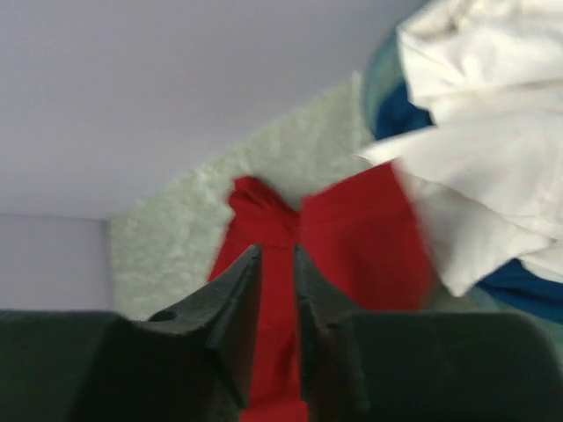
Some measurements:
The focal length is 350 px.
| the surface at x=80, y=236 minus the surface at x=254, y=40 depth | 20.9 in. |
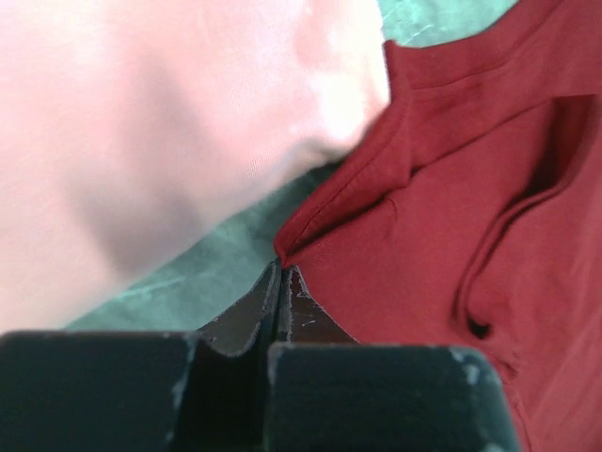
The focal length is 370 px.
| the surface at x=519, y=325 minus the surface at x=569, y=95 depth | 2.4 in. |
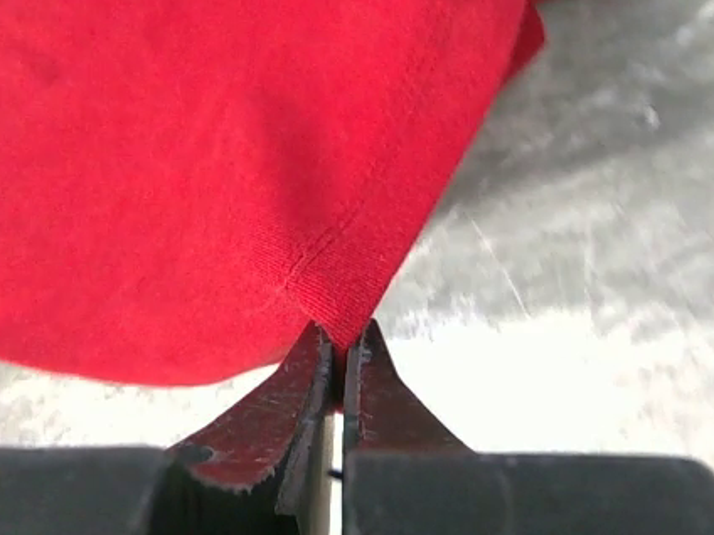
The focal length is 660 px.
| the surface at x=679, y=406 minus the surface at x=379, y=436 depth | 7.1 in. |
